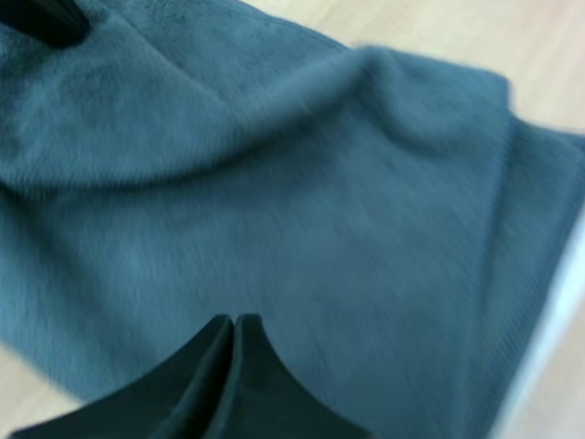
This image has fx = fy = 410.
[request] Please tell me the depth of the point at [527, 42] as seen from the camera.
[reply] about 19.6 cm
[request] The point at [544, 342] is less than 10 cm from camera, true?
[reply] no
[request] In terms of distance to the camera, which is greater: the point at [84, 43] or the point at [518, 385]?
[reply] the point at [84, 43]
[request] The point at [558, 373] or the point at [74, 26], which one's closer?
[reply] the point at [558, 373]
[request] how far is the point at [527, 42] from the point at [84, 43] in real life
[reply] about 21.3 cm
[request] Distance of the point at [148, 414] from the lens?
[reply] about 5.9 cm
